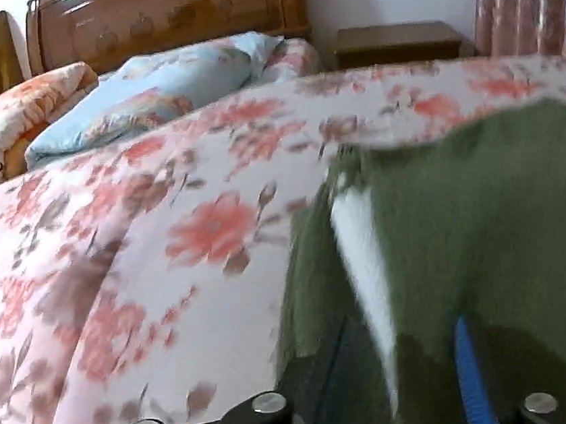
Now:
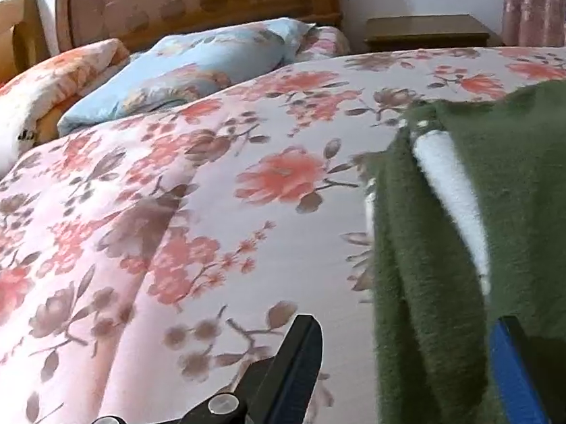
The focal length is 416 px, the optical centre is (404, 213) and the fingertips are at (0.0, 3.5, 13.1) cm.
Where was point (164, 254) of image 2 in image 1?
[94, 322]
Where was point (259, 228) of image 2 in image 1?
[185, 293]
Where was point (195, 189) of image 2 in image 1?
[128, 245]
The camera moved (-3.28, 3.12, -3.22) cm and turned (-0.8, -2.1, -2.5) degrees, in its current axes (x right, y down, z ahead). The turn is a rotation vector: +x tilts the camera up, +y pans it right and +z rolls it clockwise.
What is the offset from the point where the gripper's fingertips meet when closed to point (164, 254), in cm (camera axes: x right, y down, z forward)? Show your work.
Match in image 1: (94, 322)
Lens distortion: too large to triangulate
Depth by eye ~ 24.6 cm
Right of the camera ~ -16.2 cm
Down from the camera ~ 2.8 cm
Offset = (right, down, depth) - fingertips = (-16.2, 2.8, 24.6) - (0.0, 3.5, 13.1) = (-16.2, -0.7, 11.5) cm
Between the fingers? no
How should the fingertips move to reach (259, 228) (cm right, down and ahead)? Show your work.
Match in image 1: (185, 293)
Lens distortion: too large to triangulate
Depth by eye ~ 26.6 cm
Right of the camera ~ -9.7 cm
Down from the camera ~ 1.0 cm
Offset = (right, down, depth) - fingertips = (-9.7, 1.0, 26.6) - (0.0, 3.5, 13.1) = (-9.7, -2.5, 13.5) cm
Between the fingers? no
